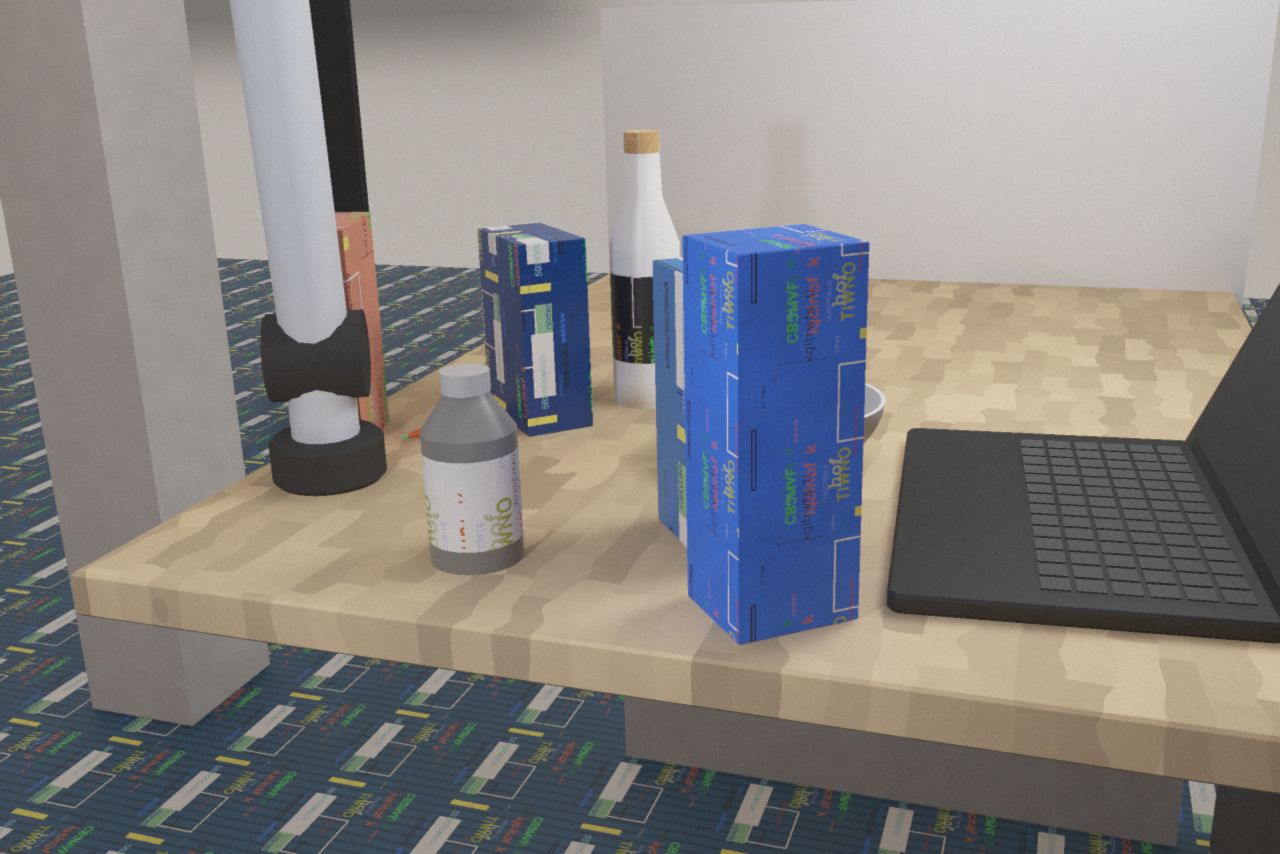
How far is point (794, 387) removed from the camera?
0.64m

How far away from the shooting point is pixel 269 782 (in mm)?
1890

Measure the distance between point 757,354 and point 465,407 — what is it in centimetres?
20.3

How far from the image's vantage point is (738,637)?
670mm

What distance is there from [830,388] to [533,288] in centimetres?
39.3

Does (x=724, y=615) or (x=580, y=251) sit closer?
(x=724, y=615)

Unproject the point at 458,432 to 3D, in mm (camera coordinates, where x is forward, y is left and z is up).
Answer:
(743, 107, -3)

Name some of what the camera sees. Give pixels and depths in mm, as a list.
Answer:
- box (774, 426): 641 mm

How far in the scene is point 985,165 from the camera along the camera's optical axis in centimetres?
150.6

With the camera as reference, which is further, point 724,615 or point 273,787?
point 273,787

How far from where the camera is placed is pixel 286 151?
81.7cm

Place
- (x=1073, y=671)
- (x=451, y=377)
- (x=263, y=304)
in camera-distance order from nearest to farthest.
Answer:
(x=1073, y=671), (x=451, y=377), (x=263, y=304)

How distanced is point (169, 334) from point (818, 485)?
59.26 inches

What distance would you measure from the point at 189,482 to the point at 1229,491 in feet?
5.28

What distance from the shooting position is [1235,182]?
4.676ft

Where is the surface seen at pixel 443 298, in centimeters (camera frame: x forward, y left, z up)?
(519.9, 81.1, 53.0)

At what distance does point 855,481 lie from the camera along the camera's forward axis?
0.67m

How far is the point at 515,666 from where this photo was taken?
2.291 feet
